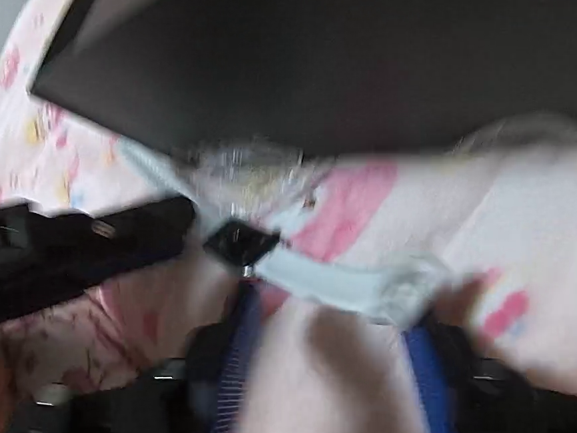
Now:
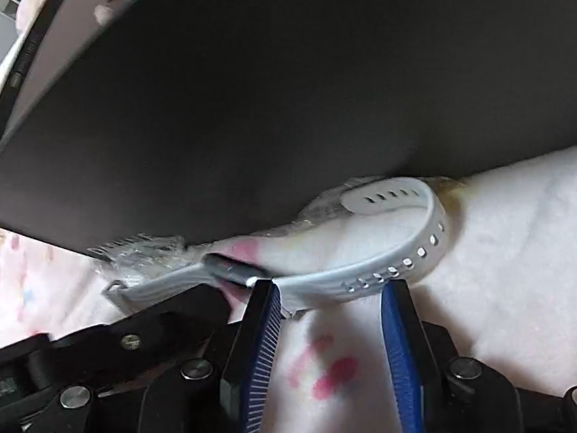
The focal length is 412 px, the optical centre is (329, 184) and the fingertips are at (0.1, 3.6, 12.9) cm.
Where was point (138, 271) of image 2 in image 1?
[234, 180]
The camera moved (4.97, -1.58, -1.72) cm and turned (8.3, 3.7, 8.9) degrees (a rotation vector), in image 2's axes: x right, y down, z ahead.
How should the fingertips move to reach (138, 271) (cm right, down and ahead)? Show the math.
In image 1: (234, 180)
Lens distortion: too large to triangulate
Depth by eye ≈ 19.7 cm
Right of the camera ≈ -10.1 cm
Down from the camera ≈ 4.6 cm
Offset = (right, down, depth) - fingertips = (-10.1, 4.6, 19.7) - (0.1, 3.6, 12.9) = (-10.2, 1.0, 6.8) cm
Between the fingers? no
